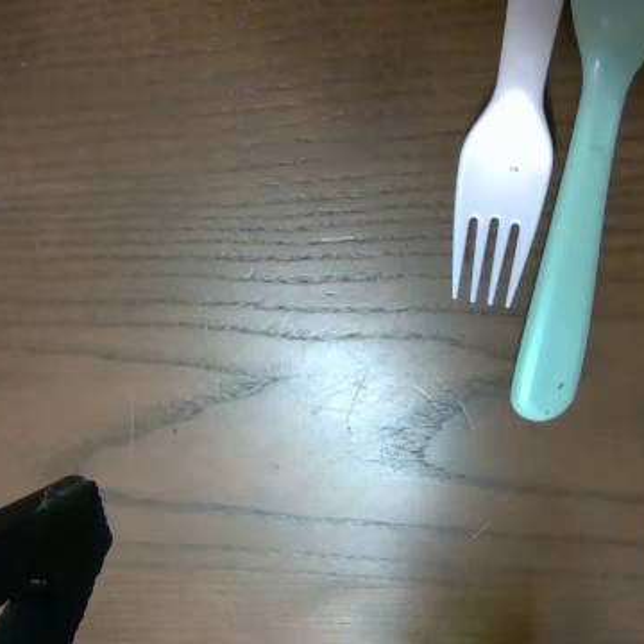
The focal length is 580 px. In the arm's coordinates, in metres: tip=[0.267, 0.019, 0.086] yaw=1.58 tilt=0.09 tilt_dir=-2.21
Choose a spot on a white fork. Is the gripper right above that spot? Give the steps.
White fork: pixel (508, 145)
Where the gripper would land: (397, 316)
Error right in the picture ≈ 0.030 m
Error up in the picture ≈ 0.054 m
Picture right, in the arm's axes = (cos(yaw), sin(yaw)) = (cos(1.58), sin(1.58)) = (-0.009, 1.000)
Picture up, in the arm's axes = (-sin(yaw), cos(yaw)) = (-1.000, -0.009)
Move = error right * picture right + error up * picture up = 0.030 * (-0.009, 1.000) + 0.054 * (-1.000, -0.009) = (-0.054, 0.030) m
New position = tip + move = (0.267, 0.019) + (-0.054, 0.030) = (0.213, 0.049) m
Length of the move = sqrt((-0.054)^2 + 0.030^2) = 0.062 m
Lined up (within 0.02 m)? 0.062 >= 0.02, so no
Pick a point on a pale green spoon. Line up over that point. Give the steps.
Pale green spoon: pixel (623, 27)
Where the gripper would land: (397, 316)
Error right in the picture ≈ 0.056 m
Error up in the picture ≈ 0.082 m
Picture right, in the arm's axes = (cos(yaw), sin(yaw)) = (cos(1.58), sin(1.58)) = (-0.009, 1.000)
Picture up, in the arm's axes = (-sin(yaw), cos(yaw)) = (-1.000, -0.009)
Move = error right * picture right + error up * picture up = 0.056 * (-0.009, 1.000) + 0.082 * (-1.000, -0.009) = (-0.083, 0.055) m
New position = tip + move = (0.267, 0.019) + (-0.083, 0.055) = (0.184, 0.074) m
Length of the move = sqrt((-0.083)^2 + 0.055^2) = 0.100 m
Lined up before moving (within 0.02 m)? 0.100 >= 0.02, so no
